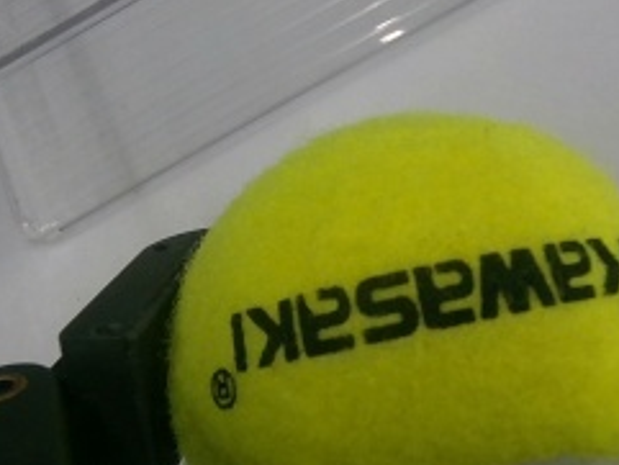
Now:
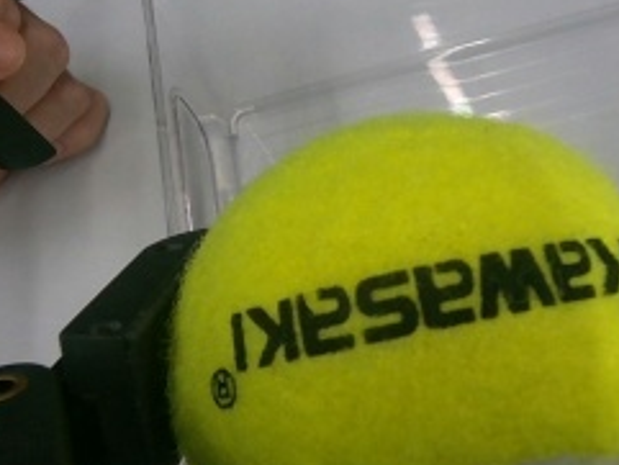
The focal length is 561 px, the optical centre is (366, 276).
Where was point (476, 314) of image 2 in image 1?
moved
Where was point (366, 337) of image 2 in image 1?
moved
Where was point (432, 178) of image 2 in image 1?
moved
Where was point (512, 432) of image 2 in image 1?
moved
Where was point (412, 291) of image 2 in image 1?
moved
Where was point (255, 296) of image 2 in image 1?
moved
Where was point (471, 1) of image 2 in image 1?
out of view
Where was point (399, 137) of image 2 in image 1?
moved
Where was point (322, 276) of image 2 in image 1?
moved
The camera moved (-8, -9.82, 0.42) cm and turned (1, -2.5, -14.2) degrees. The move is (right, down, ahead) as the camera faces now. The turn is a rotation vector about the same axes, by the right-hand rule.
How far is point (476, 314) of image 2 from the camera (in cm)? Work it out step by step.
Match in image 1: it moved, so can't triangulate
Depth ~ 5.9 cm
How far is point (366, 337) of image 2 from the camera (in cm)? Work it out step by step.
Match in image 1: it moved, so can't triangulate
Depth ~ 5.9 cm
